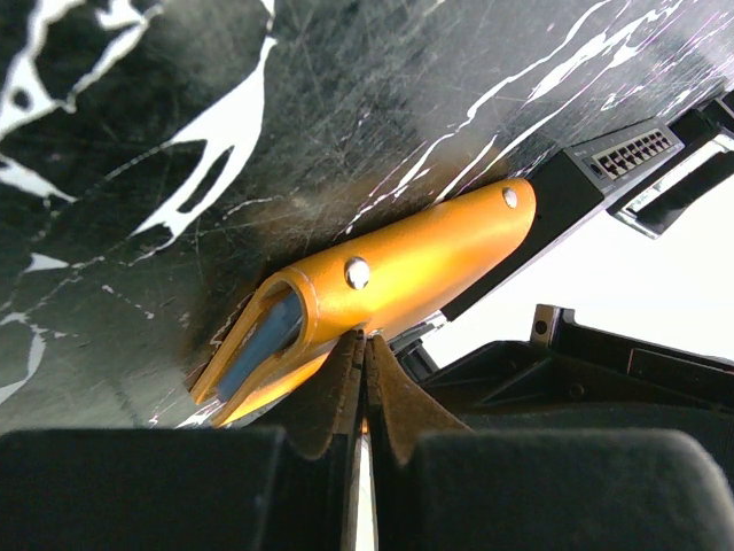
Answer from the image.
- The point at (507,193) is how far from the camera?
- 15.5 centimeters
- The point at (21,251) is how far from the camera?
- 4.9 centimeters
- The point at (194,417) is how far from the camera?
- 17.5 centimeters
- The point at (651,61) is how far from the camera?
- 15.9 centimeters
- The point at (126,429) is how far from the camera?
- 3.4 centimeters
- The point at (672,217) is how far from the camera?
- 53.9 centimeters
